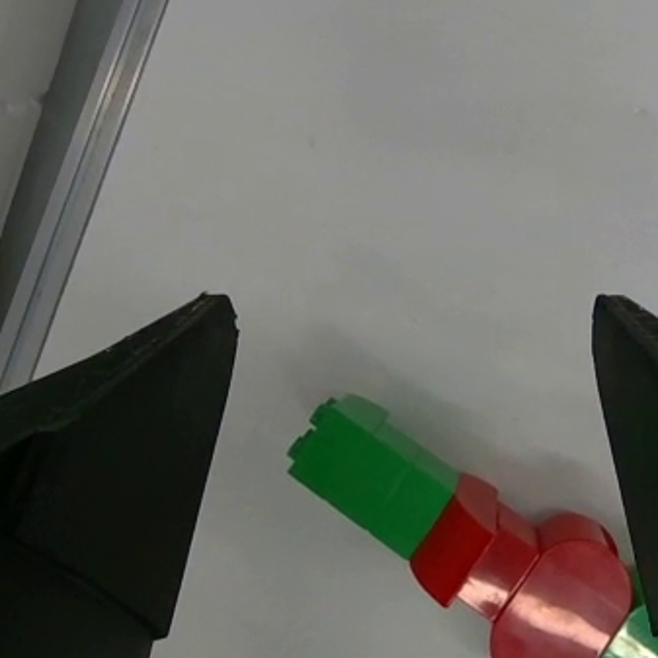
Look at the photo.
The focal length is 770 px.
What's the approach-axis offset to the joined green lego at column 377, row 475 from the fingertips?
2.9 cm from the fingertips.

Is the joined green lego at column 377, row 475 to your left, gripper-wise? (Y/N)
Y

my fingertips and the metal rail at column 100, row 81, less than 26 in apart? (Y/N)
Y

